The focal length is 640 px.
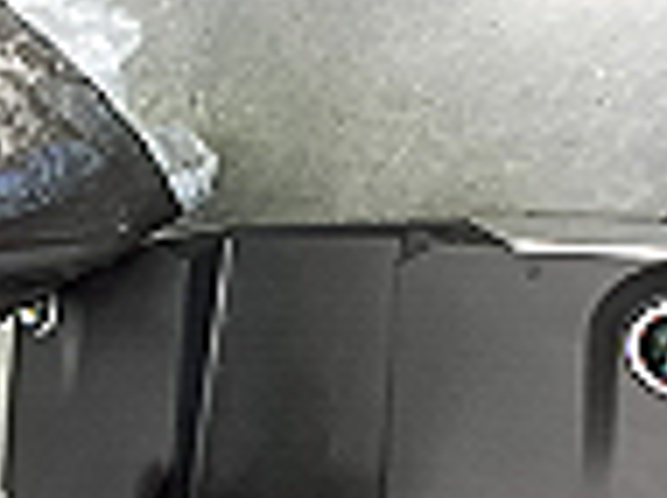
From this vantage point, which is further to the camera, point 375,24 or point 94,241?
point 375,24

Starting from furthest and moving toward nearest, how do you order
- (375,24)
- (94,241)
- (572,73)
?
1. (375,24)
2. (572,73)
3. (94,241)

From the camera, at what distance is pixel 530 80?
2.150 feet

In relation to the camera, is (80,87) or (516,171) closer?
(80,87)

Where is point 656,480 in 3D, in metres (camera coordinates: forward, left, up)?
(0.354, -0.178, -0.128)

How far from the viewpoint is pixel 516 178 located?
0.662 metres

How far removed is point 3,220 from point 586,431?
40.8 cm

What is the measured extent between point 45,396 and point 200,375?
0.177 metres

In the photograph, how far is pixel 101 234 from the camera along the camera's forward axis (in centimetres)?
49.8

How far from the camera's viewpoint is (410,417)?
0.419 m

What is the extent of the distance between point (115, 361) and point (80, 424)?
0.242 ft

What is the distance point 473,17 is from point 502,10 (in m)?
0.029

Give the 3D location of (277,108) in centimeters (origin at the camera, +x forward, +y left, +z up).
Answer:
(78.4, 7.0, 17.3)

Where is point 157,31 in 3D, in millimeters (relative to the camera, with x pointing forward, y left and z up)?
(864, 240, 297)

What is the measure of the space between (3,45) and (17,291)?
187 millimetres

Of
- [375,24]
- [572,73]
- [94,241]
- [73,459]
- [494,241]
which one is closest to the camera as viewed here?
[494,241]

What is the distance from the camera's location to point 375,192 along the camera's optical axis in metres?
0.730

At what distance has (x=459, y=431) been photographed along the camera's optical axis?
404 millimetres

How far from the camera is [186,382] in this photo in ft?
1.734

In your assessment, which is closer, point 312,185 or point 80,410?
point 80,410

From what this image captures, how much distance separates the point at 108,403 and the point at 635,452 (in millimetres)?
420

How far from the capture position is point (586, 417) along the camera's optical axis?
0.373m

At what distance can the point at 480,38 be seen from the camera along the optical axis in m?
0.675
